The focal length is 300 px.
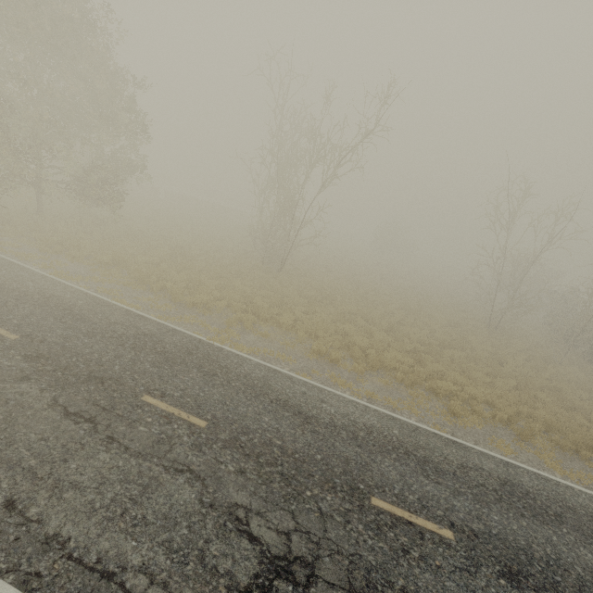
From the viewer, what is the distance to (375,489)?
22.1 feet

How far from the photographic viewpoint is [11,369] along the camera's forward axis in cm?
707

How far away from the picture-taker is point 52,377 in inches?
282

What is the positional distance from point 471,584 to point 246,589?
13.6 feet

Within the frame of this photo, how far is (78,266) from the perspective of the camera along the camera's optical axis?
14.0m

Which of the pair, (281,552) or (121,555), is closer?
(121,555)

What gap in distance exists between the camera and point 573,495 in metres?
8.52

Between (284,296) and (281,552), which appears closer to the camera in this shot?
(281,552)

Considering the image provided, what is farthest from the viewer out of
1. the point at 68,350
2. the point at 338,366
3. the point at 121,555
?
the point at 338,366

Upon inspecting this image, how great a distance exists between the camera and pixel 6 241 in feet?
47.3

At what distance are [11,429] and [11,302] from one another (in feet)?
18.7

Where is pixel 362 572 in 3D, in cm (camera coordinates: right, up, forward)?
(115, -478, 514)

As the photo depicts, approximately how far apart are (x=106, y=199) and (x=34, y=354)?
46.4 feet

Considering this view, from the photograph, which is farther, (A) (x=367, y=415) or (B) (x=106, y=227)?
(B) (x=106, y=227)

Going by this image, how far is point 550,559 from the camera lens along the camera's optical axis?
20.8 feet

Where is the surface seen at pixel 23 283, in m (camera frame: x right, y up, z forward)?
(-10.02, 0.49, 10.88)

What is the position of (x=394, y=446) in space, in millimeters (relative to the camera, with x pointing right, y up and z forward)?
(2733, -4183, 8289)

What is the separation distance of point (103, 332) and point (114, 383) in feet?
8.67

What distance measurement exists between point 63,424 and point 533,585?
9.84 m

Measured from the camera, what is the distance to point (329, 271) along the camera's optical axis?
91.5 ft

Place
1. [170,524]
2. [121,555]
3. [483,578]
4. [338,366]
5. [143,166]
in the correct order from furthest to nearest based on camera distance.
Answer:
[143,166]
[338,366]
[483,578]
[170,524]
[121,555]
